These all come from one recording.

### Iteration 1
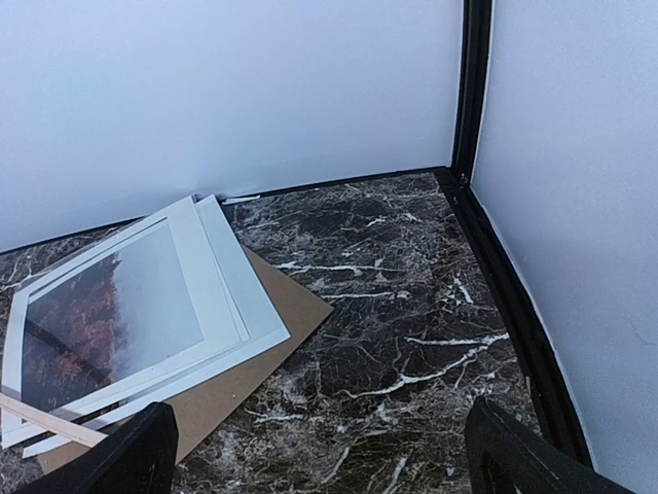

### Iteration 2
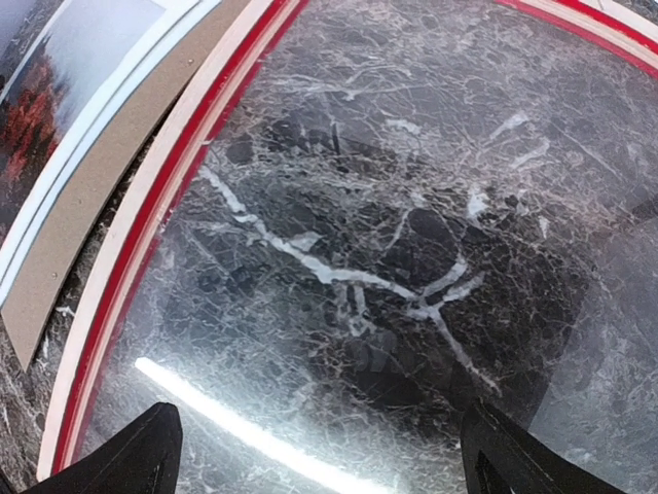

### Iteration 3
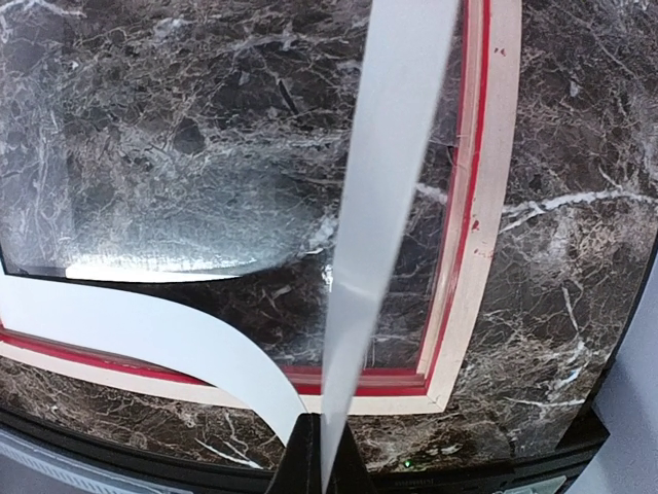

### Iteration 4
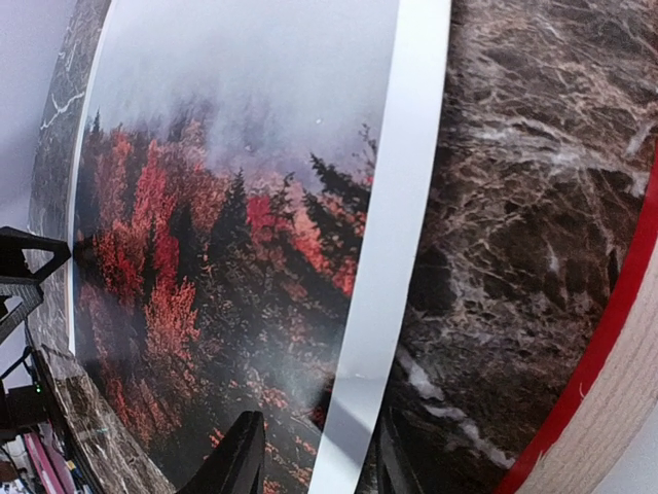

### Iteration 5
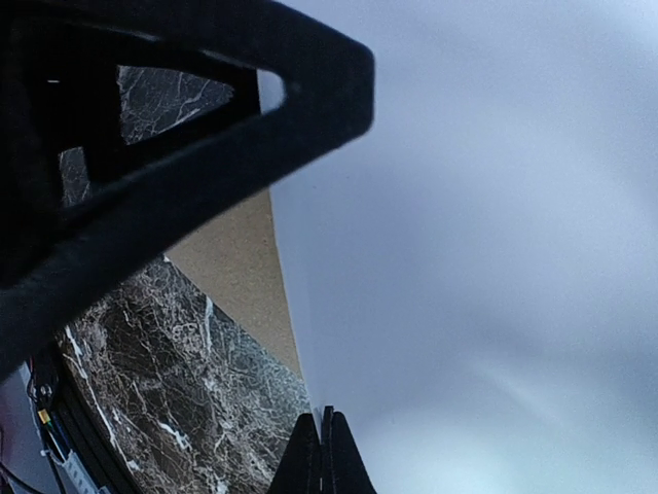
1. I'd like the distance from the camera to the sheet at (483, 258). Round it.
~13cm
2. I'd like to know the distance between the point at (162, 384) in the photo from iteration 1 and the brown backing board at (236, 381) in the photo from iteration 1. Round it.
~9cm
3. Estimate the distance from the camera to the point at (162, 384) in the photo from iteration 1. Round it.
~35cm
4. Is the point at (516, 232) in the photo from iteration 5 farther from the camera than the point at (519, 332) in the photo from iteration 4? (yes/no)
Yes
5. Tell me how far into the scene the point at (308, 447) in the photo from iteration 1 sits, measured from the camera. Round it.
~30cm
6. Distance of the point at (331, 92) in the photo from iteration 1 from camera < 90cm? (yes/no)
Yes
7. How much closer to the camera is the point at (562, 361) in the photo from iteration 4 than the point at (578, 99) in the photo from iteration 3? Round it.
7cm
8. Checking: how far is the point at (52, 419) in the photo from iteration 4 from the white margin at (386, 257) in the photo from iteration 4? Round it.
~53cm
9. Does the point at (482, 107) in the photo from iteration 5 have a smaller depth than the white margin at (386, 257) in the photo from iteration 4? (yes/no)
No
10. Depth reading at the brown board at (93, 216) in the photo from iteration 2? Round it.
~19cm
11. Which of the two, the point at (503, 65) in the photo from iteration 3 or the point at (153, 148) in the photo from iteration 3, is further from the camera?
The point at (153, 148) in the photo from iteration 3
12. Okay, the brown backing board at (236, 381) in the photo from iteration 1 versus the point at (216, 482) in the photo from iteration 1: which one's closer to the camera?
The point at (216, 482) in the photo from iteration 1
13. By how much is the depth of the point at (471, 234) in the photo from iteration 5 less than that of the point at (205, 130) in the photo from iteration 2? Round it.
4cm
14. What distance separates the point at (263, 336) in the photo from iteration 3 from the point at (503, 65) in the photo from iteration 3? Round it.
~18cm
